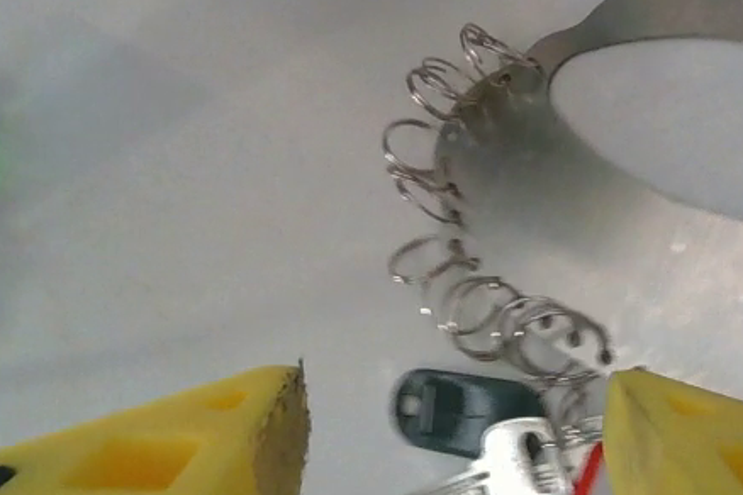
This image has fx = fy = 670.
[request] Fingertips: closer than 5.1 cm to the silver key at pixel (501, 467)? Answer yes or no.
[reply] no
